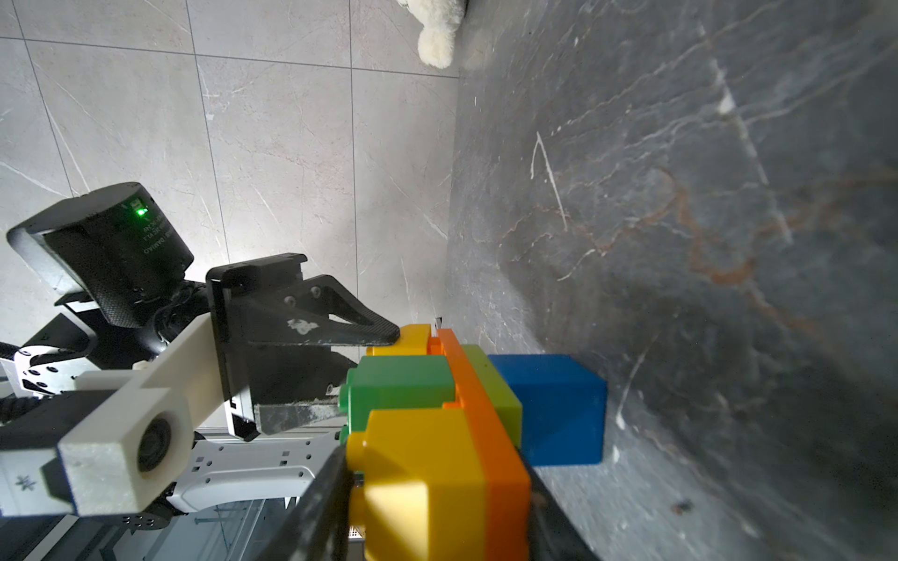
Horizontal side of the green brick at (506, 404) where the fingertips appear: left
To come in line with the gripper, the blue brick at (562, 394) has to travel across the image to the left.
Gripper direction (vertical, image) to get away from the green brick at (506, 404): down.
